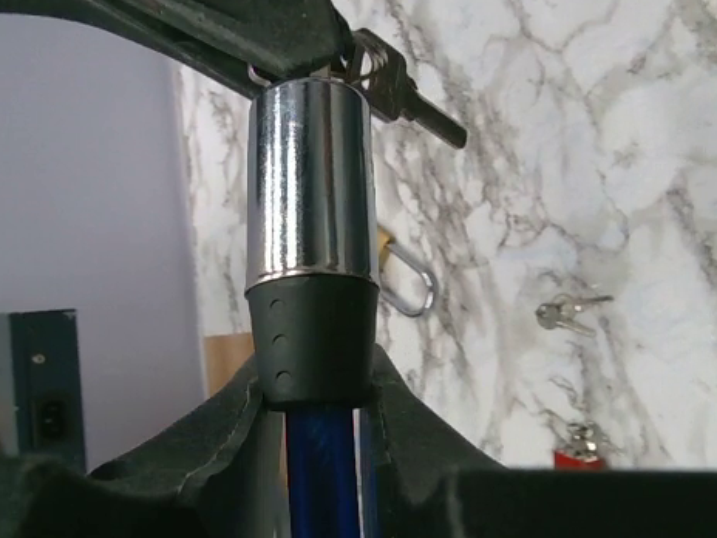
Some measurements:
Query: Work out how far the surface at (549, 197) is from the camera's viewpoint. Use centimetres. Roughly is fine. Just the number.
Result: 45
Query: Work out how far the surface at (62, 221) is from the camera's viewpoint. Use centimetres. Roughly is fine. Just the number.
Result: 70
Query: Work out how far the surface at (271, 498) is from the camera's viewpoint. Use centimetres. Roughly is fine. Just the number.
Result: 12
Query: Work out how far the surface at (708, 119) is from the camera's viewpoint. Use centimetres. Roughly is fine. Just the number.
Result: 37
